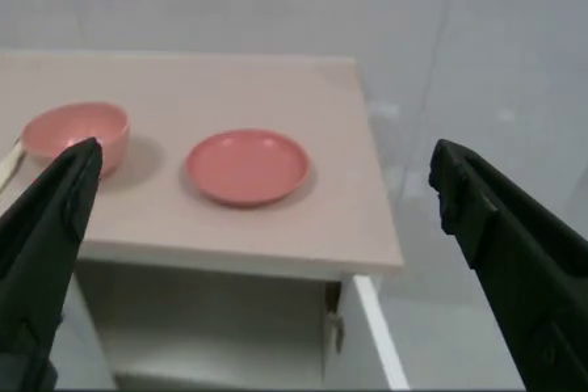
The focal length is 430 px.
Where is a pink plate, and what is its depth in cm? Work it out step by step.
Position in the image: (248, 164)
Edge pixels: (187, 168), (309, 168)
Span in pixels = 309 - 187 = 122 px
Real span: about 16.5 cm
Depth = focal length * real span / span in pixels = 430 * 16.5 / 122 = 58.2 cm
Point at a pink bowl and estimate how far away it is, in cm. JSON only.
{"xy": [76, 122], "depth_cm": 63.4}
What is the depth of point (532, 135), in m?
0.981
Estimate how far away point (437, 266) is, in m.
1.281
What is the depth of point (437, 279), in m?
1.314
